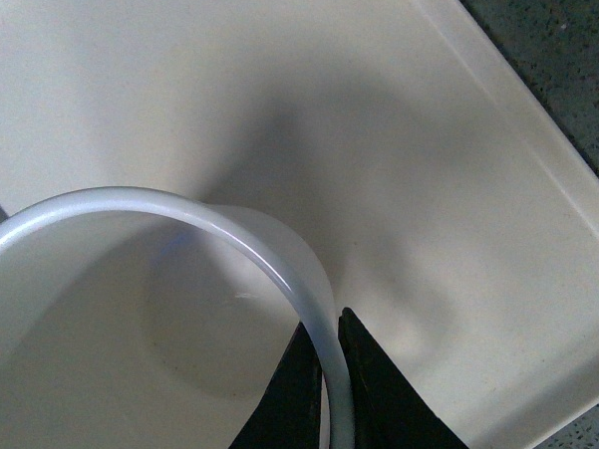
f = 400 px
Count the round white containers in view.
There is one round white container.

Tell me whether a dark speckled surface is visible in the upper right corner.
Yes, a dark speckled surface is visible there.

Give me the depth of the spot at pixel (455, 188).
Roughly 169 millimetres.

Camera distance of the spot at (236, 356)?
It's about 169 millimetres away.

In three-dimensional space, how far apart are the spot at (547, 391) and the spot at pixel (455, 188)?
Close to 95 millimetres.

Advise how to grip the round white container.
Pinch its rim gently between the gripper's fingers and keep it level.

